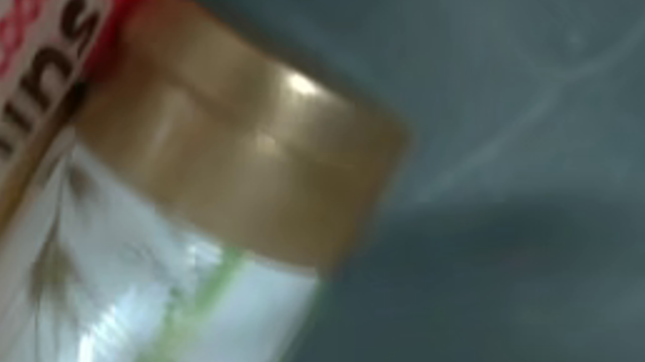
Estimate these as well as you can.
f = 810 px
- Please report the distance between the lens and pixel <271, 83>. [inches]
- approx. 4.2 in
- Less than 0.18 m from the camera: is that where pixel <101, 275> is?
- yes
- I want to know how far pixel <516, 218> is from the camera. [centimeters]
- approx. 15.4 cm
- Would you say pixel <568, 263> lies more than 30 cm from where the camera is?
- no
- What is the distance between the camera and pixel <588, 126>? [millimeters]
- approx. 152 mm
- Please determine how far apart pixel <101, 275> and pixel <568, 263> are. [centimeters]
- approx. 8.8 cm
